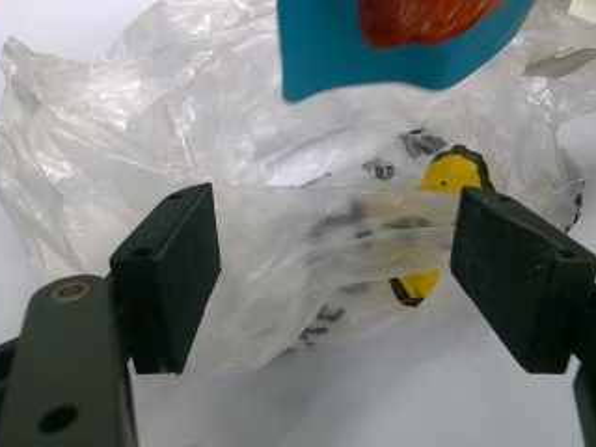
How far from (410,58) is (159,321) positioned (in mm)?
123

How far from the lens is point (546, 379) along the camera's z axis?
18.2 cm

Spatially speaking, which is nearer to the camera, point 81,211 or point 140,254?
point 140,254

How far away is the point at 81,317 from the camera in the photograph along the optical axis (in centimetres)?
6.6

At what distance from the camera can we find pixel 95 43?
31.3 cm

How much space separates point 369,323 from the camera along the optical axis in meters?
0.19

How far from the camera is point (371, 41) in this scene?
0.13m

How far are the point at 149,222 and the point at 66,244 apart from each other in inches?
4.53

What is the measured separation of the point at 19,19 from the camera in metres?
0.32

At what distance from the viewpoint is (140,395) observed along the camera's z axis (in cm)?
16.0

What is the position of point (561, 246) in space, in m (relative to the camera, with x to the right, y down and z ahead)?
(0.050, 0.004, 0.075)

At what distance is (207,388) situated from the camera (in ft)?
0.53

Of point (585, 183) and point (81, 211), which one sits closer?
point (81, 211)

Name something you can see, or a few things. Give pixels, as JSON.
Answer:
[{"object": "clear bag", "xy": [101, 168]}]

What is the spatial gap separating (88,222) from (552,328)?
17.9cm

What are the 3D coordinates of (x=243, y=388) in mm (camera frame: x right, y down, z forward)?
(-22, 67, 165)

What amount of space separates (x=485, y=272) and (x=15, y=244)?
0.21 m

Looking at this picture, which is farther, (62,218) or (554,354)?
(62,218)
